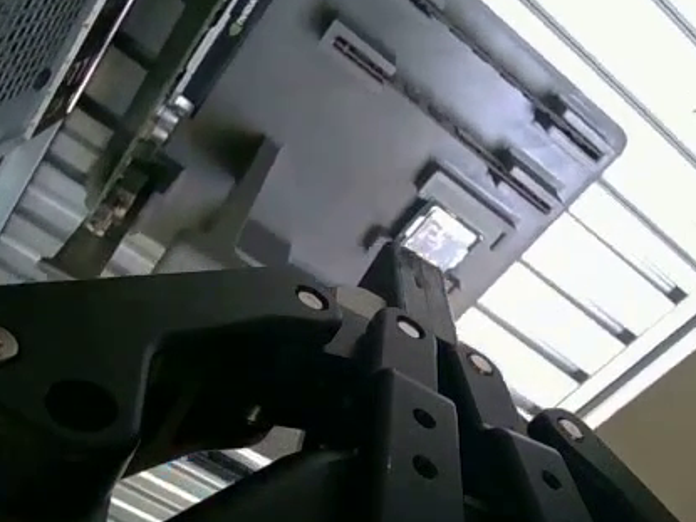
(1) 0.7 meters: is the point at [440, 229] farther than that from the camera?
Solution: Nope
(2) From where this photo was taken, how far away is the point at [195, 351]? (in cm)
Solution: That's 8.9 centimeters.
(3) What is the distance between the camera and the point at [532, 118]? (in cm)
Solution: Close to 33.4 centimeters.
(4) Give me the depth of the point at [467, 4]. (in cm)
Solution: Around 31.2 centimeters.
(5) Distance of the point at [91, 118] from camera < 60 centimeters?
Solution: Yep
